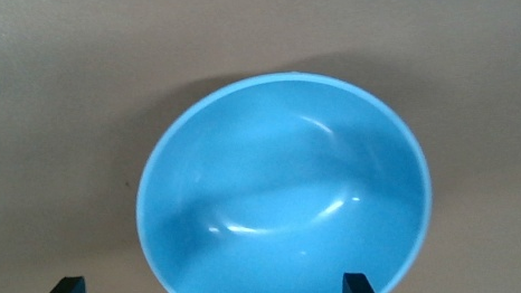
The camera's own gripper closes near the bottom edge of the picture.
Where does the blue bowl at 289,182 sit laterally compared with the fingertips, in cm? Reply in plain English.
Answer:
The arm's lateral step to align the jaws with the blue bowl at 289,182 is 3.6 centimeters to the right.
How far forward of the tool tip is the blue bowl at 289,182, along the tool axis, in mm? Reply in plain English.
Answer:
The along-axis distance from the fingertips to the blue bowl at 289,182 works out to 83 millimeters.
